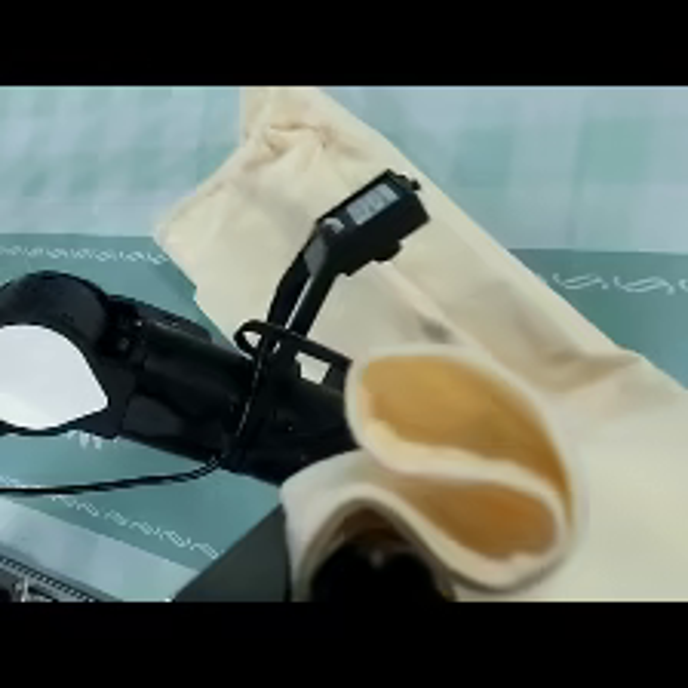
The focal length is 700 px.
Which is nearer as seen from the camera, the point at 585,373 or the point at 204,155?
the point at 585,373

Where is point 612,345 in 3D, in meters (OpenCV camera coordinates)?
(0.180, -0.021, 0.404)

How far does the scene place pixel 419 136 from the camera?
48.0 centimetres

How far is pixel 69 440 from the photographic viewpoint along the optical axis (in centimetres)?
65.4

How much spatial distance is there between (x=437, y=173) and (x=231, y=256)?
174 millimetres

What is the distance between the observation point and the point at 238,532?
0.538 m

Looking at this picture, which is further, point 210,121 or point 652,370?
point 210,121

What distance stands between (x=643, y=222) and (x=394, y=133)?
0.177 metres

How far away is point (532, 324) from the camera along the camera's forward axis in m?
0.426

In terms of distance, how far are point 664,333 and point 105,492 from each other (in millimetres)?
455

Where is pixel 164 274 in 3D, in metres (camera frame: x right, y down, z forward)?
(-0.115, -0.092, 0.600)

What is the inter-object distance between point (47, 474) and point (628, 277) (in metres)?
0.521

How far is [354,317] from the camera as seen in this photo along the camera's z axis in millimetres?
488

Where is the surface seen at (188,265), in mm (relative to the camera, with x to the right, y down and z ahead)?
(-90, -96, 578)

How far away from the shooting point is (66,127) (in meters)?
0.692

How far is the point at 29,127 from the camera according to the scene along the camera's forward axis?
722 millimetres

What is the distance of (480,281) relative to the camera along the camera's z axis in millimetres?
446

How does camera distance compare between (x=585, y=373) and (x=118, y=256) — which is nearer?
(x=585, y=373)

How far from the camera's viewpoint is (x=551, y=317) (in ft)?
1.382

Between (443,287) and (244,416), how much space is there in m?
0.167

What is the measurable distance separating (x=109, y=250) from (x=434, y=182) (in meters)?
0.314
